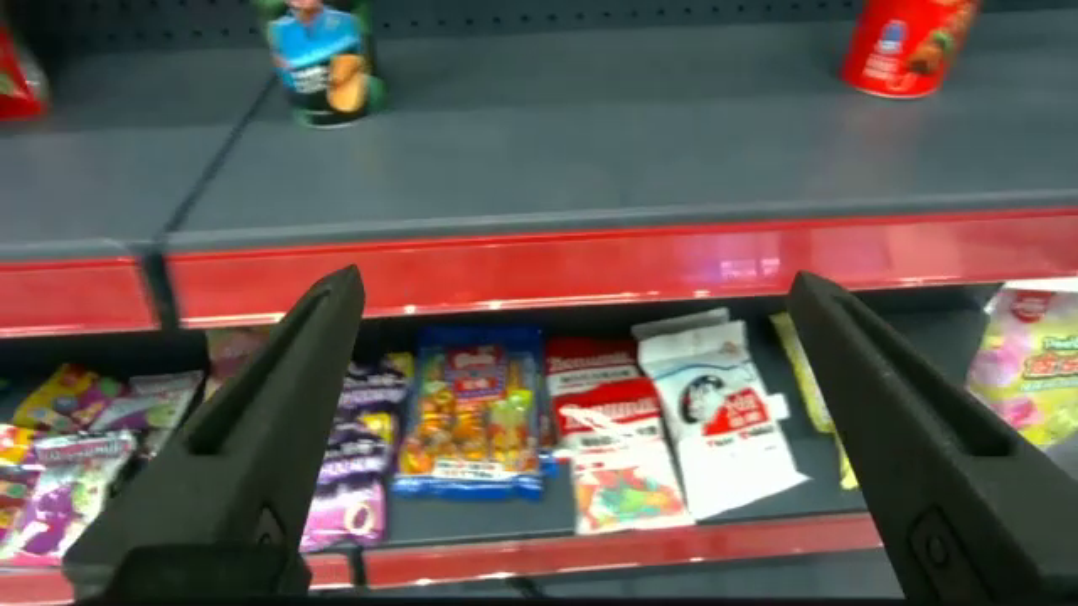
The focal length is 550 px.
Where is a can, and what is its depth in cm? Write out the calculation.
Location: (320, 36)
Edges: (276, 67), (372, 48)
Size in the image = sqrt((372 - 276)^2 + (67 - 48)^2) = 98 px
Real size ≈ 6.2 cm
Depth = focal length * real size / size in the image = 550 * 6.2 / 98 = 34.8 cm
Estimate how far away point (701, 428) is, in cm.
63.2
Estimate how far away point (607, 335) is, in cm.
77.7
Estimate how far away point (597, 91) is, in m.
0.41
